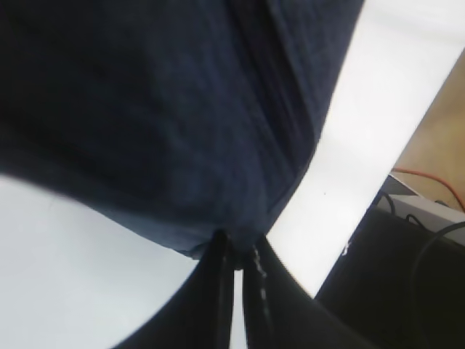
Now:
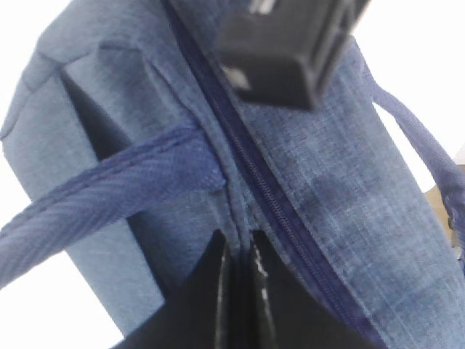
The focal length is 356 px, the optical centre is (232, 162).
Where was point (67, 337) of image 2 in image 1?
[19, 256]
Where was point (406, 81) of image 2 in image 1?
out of view
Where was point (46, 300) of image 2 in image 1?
out of view
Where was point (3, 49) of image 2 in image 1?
out of view
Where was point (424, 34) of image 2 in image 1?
out of view
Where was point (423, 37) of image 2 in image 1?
out of view
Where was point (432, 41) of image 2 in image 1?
out of view
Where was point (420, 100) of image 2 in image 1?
out of view
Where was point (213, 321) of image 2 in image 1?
on the gripper
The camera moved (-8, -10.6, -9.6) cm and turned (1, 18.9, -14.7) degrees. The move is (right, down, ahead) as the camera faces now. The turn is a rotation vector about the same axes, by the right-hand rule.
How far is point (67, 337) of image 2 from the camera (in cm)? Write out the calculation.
Same point in image 1: (19, 256)
Lens distortion: small
With the camera's turn undone = (19, 256) rotated by (-1, -18.9, 14.7) degrees = (-217, 200)
Parallax in x = -217 - 67 = -284 px
Pixels from centre = -217 - 232 = -449 px
Depth = (focal length * move right - pixels from centre * move ahead) / parallax = (356 * (-8) - (-449) * (-9.6)) / (-284) = (-2848 - 4310.4) / (-284) = -7158.4 / (-284) = 25.2 cm
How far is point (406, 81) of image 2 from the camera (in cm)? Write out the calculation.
Same point in image 1: out of view, so can't triangulate
Depth by eye ≈ 40.4 cm
